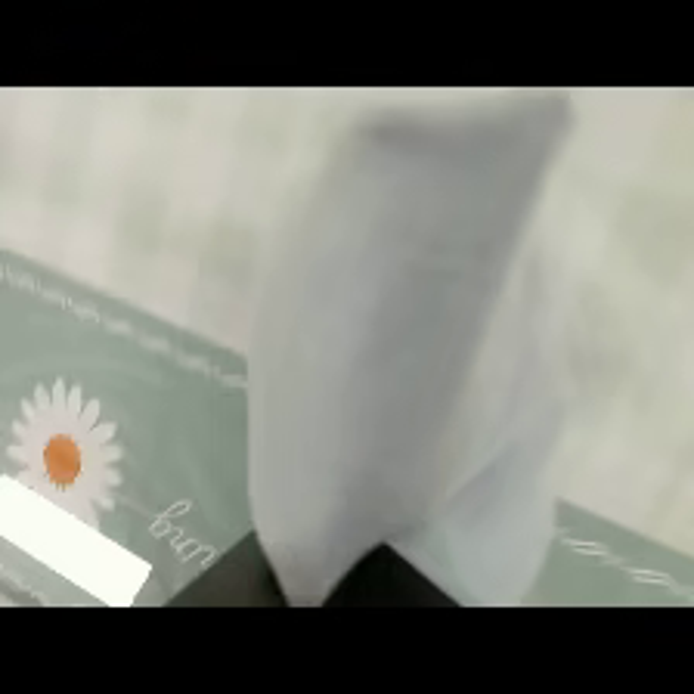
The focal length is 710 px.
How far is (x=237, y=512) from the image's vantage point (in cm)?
49.2

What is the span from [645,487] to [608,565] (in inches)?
1.91

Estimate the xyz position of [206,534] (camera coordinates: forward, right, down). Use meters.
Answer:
(0.508, -0.068, 0.107)

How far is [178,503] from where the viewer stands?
517mm

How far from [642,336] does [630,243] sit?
4.7 centimetres

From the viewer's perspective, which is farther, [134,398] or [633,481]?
[134,398]

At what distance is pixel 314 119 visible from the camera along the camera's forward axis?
0.43 m

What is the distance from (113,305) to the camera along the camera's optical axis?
1.710 ft

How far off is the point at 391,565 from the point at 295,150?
337 millimetres

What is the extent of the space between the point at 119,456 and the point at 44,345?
0.357 feet

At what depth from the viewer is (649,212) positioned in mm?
348

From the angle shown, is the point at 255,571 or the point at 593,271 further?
the point at 593,271

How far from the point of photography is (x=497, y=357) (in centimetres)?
39.7

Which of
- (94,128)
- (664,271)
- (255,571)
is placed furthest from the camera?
(94,128)

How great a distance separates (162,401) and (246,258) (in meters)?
0.12

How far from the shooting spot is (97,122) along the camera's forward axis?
0.51m

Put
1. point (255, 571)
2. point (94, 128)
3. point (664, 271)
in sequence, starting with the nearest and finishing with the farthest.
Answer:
point (255, 571) → point (664, 271) → point (94, 128)

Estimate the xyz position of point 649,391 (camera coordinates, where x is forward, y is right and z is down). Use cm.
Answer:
(36.2, 17.7, 0.3)

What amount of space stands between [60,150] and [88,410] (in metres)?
0.20

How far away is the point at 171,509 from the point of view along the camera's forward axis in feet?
1.71

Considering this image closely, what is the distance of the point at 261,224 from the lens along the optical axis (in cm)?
45.2

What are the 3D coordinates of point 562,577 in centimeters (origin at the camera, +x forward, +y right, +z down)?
(39.6, 14.5, 10.7)

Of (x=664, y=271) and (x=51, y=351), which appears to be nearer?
(x=664, y=271)
